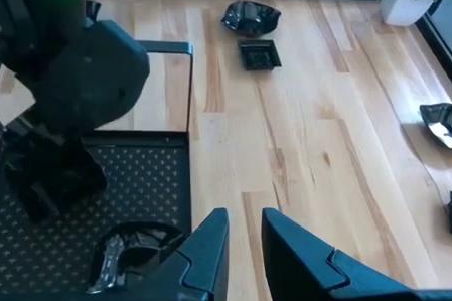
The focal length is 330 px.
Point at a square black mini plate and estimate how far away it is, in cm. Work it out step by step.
Location: (259, 54)
Opposite edges: (241, 55), (278, 55)
Size in pixels = 278 − 241 = 37 px
Real size ≈ 6.0 cm
Depth = focal length × real size / size in pixels = 330 × 6.0 / 37 = 53.5 cm
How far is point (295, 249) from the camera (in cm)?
7.7
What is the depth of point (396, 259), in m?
0.391
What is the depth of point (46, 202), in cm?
35.9
